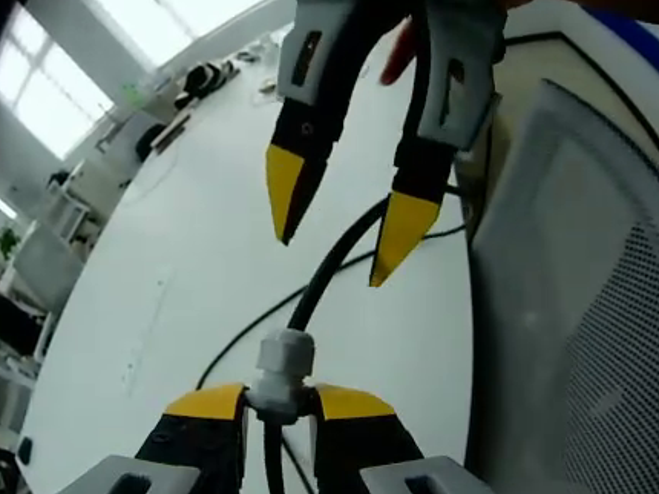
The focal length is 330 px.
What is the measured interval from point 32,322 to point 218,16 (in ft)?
9.213

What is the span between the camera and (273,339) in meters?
0.104

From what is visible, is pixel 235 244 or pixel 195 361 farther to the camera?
pixel 235 244

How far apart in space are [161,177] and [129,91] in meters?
1.997

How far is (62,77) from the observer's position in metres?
2.004

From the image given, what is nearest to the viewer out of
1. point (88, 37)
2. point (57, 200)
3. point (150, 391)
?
point (150, 391)

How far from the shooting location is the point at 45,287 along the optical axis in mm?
1104

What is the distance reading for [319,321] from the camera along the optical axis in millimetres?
420

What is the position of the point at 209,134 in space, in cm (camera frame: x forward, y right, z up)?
(98.6, -39.5, 38.1)

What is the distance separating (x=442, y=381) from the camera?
310 mm

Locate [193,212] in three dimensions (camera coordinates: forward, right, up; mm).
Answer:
(729, -324, 83)

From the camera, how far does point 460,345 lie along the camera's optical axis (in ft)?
1.059

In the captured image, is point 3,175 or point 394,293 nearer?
point 394,293

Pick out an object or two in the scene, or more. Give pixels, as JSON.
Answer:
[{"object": "white cable gland", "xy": [282, 368]}, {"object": "black cable", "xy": [325, 273]}]

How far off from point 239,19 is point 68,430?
2.427 metres

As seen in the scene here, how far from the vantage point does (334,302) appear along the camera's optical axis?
0.424 m

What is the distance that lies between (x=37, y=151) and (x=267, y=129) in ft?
12.864

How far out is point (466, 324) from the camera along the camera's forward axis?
333 millimetres
